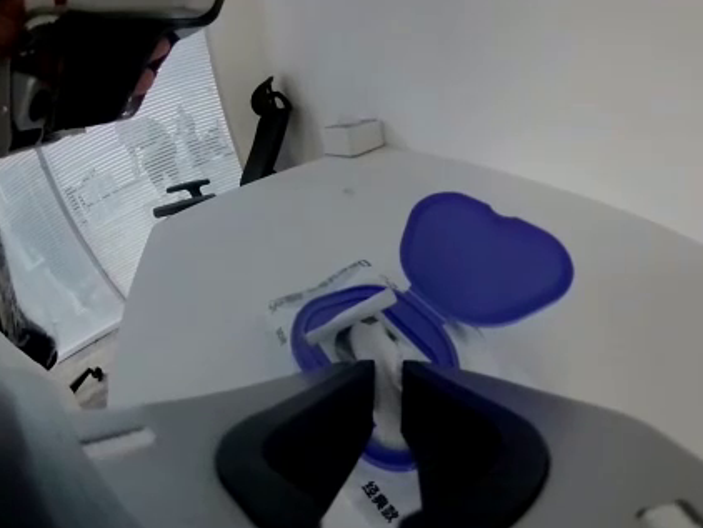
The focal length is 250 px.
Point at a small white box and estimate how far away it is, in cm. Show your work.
Position in the image: (357, 139)
Edges: (324, 142), (382, 134)
Size in pixels = √((382 - 324)² + (142 - 134)²) = 59 px
Real size ≈ 14.5 cm
Distance = focal length · real size / size in pixels = 250 · 14.5 / 59 = 61.4 cm
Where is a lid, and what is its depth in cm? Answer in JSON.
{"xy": [487, 268], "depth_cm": 13.2}
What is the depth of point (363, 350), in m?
0.127
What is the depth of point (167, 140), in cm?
102.2
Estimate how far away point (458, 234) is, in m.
0.148
